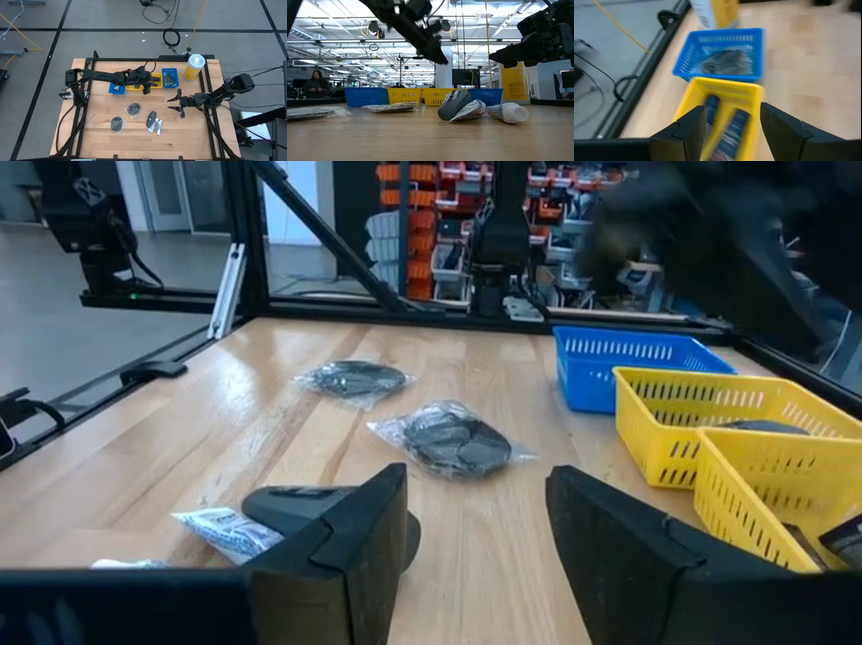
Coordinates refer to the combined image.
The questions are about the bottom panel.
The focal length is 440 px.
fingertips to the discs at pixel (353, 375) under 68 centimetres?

yes

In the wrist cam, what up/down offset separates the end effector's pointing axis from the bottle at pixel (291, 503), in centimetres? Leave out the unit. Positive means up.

-8.9

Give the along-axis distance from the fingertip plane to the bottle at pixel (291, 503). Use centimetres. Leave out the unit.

12.7

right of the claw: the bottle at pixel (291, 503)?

no

